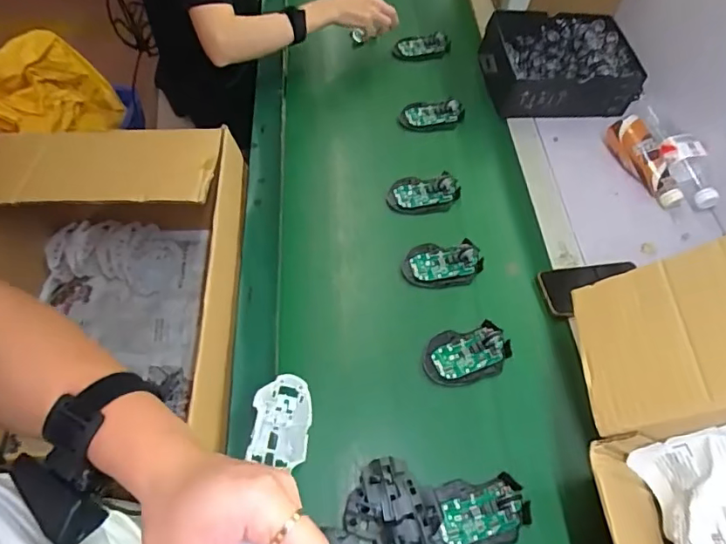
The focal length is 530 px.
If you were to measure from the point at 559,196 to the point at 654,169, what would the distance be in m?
0.149

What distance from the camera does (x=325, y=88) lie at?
3.297 feet

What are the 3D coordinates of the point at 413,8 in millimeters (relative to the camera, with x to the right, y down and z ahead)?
(131, -694, 1389)

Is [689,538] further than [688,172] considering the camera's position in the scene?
No

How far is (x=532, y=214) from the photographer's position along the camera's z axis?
830 millimetres

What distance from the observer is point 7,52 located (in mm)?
1321

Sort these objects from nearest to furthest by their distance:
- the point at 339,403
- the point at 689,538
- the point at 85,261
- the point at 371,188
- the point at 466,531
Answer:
the point at 689,538
the point at 466,531
the point at 339,403
the point at 371,188
the point at 85,261

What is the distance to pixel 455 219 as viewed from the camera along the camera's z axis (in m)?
0.810

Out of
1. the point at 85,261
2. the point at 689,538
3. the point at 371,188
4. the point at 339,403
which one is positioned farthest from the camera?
the point at 85,261

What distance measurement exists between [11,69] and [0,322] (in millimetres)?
1338

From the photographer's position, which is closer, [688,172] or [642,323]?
[642,323]

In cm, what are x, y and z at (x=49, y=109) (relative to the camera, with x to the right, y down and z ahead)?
(-82.4, -42.7, 134.3)

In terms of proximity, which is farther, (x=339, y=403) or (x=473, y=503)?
(x=339, y=403)

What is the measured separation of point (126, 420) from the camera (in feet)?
1.079

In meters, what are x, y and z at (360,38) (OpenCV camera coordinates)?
(-0.005, -0.469, 1.057)

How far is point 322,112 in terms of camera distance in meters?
0.936

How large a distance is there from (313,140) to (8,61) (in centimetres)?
100.7

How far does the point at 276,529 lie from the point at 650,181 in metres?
0.821

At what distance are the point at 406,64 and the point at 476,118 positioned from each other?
206mm

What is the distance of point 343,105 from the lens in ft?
3.132

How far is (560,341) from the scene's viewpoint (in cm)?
71.2

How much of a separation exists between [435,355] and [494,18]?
66.3 cm

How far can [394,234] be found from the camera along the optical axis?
793 mm
